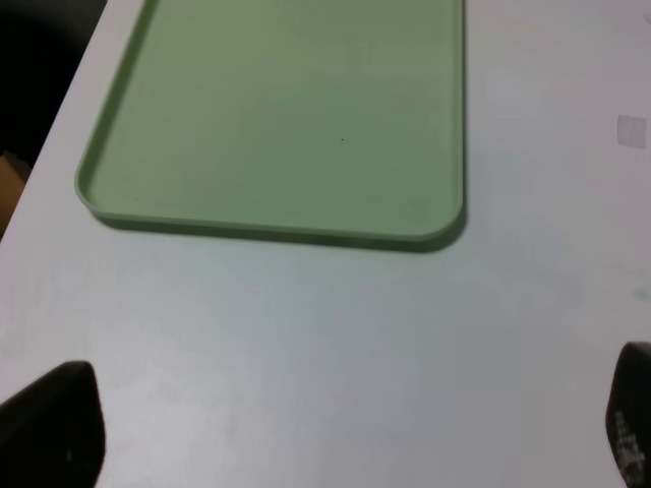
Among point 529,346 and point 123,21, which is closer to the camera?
point 529,346

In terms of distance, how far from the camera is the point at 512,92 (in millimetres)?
467

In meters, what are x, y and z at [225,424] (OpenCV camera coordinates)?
(-0.060, 0.099, 0.347)

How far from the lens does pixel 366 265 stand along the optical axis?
0.40 metres

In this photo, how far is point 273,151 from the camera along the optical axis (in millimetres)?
441

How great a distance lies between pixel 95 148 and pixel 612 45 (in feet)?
1.32

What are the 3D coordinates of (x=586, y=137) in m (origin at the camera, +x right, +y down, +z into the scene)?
(0.181, -0.079, 0.443)

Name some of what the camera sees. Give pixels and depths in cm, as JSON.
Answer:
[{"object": "tray", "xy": [276, 123], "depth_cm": 45.4}]

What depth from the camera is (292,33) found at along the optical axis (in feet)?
1.64

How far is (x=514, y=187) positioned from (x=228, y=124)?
20.9cm

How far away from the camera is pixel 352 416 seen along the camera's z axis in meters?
0.35

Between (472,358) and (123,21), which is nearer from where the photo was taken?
(472,358)

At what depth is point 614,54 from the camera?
48.6cm

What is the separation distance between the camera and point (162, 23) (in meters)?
0.51

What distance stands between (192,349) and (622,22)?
424 millimetres

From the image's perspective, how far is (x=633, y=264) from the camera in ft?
1.29

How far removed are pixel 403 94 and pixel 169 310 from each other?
0.770 feet
